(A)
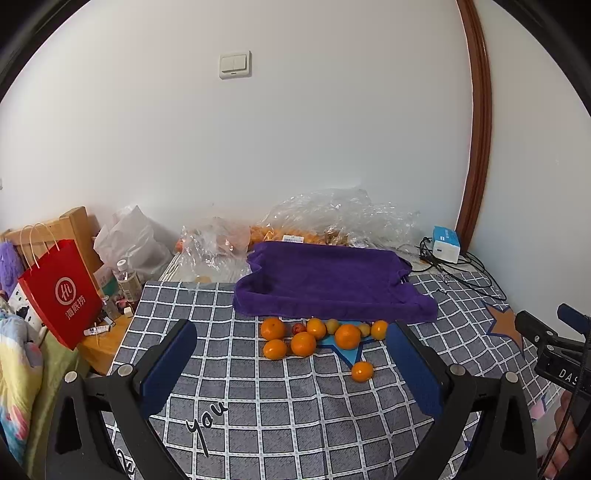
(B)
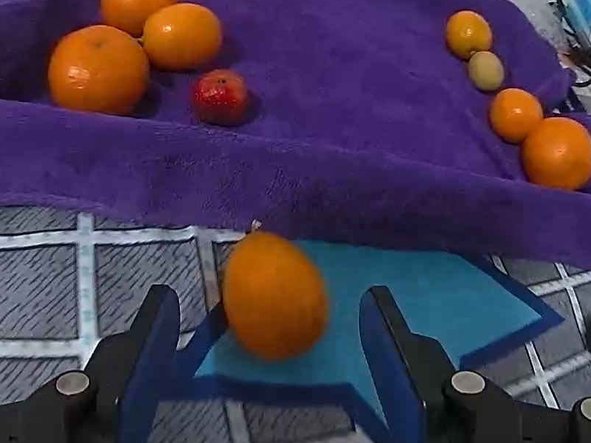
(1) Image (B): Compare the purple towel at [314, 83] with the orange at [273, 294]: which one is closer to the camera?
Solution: The orange
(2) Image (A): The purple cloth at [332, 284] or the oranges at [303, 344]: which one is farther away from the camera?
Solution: The purple cloth
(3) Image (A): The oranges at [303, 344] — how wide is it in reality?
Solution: Roughly 39 millimeters
